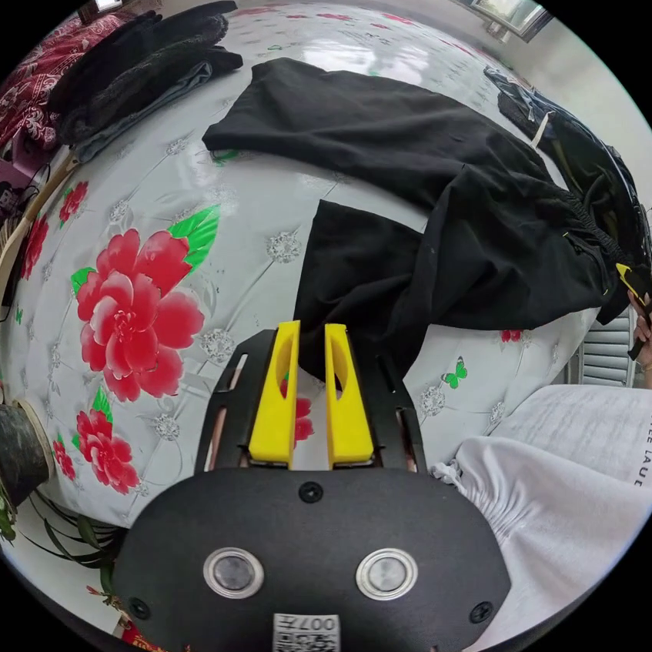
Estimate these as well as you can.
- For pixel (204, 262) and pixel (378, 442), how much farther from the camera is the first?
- Approximately 10.9 centimeters.
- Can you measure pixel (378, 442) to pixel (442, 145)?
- ~35.1 centimeters
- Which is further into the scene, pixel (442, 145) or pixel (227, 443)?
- Pixel (442, 145) lies farther out.
